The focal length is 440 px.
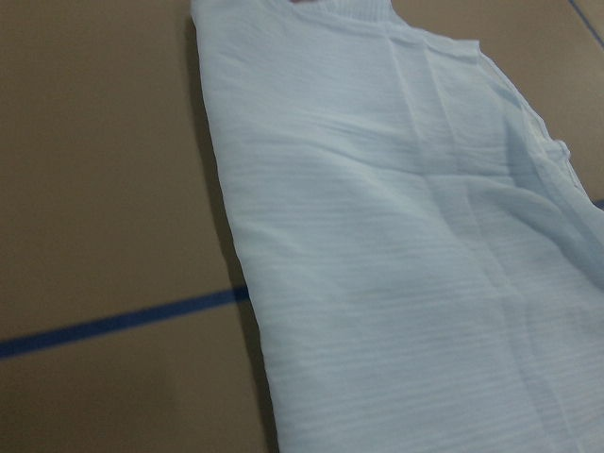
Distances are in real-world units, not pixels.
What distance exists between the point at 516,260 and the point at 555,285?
0.126 feet

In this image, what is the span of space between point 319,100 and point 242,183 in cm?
10.6

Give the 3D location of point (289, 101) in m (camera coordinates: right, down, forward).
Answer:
(-0.010, -0.100, 0.343)

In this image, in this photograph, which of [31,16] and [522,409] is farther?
[31,16]

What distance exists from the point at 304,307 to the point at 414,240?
0.099m

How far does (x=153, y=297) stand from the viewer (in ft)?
0.858

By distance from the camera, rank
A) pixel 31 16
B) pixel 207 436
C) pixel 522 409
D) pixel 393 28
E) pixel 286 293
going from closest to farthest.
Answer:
pixel 207 436 < pixel 286 293 < pixel 522 409 < pixel 31 16 < pixel 393 28

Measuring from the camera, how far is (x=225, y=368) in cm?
25.6

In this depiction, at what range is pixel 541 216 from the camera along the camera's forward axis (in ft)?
1.243

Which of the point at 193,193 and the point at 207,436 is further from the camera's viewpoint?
the point at 193,193

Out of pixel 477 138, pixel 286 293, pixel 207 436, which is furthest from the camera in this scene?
pixel 477 138

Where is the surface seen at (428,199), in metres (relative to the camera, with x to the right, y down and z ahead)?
(0.100, -0.023, 0.347)

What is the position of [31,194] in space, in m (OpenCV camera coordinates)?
(-0.165, -0.021, 0.266)

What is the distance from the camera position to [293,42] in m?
0.374

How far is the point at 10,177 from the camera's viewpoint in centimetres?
26.7

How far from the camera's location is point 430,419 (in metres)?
0.275

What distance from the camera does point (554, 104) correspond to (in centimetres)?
49.3

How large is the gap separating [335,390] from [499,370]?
0.127 metres

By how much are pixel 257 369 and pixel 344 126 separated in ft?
0.644

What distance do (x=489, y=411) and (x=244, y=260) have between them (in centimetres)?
19.0

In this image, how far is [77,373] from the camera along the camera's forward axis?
0.233 m

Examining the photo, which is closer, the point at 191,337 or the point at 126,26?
the point at 191,337

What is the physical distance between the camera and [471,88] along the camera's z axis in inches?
17.11
